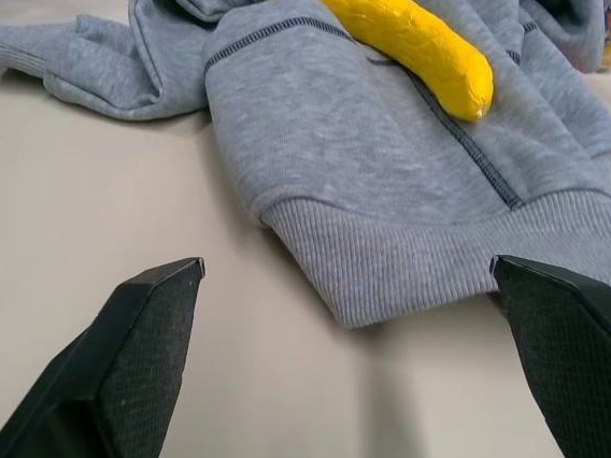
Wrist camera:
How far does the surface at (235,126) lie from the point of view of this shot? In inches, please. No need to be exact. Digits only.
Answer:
7
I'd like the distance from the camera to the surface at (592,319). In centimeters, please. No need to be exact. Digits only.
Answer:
7
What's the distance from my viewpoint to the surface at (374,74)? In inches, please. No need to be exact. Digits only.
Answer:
9
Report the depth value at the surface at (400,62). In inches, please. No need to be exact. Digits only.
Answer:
10
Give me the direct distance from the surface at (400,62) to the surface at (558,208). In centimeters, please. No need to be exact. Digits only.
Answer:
12
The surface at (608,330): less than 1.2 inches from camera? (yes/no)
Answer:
No.
